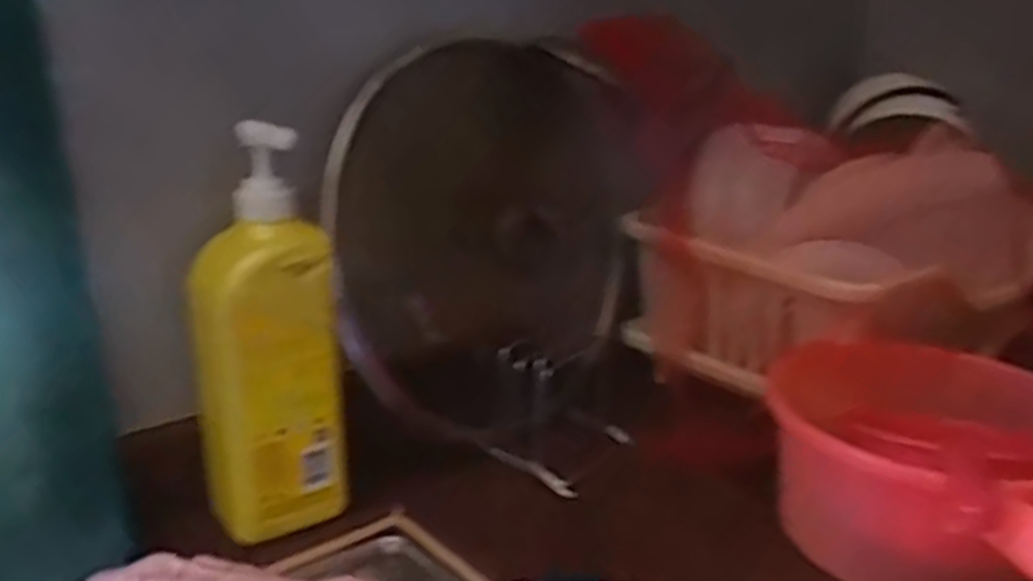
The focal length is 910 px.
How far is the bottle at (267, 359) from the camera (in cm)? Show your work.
Endpoints: (248, 119), (278, 538)
Actual size ~ 28.3 cm
Size in pixels = sqrt((278 - 248)**2 + (538 - 119)**2) = 420 px
Distance = focal length * actual size / size in pixels = 910 * 28.3 / 420 = 61.3 cm
